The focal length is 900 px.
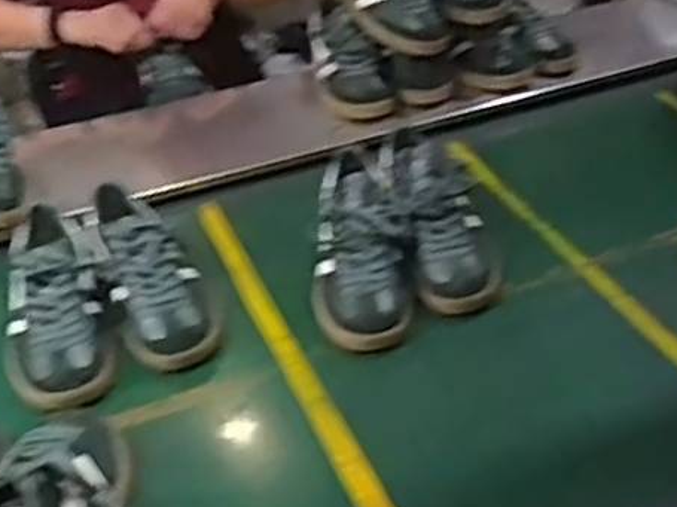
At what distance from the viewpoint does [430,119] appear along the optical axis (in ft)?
4.424

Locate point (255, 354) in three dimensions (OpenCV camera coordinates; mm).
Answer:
(-84, 111, 988)

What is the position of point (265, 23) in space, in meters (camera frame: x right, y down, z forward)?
(-0.179, -0.626, 2.643)

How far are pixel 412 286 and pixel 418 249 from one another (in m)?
0.041

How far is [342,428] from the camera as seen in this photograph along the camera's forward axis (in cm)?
84.7

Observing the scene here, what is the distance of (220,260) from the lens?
1.128 m

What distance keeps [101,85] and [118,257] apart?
1.992ft

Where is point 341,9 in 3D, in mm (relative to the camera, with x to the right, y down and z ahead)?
(15, -359, 1406)

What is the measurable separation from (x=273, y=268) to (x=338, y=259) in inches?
4.18

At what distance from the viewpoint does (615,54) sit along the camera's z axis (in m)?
2.249

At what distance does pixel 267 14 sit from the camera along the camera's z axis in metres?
2.674

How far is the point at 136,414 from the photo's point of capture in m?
0.868

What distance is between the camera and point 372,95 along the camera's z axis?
1315mm

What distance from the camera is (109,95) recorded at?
1.546 meters

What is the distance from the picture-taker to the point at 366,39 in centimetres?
134.8
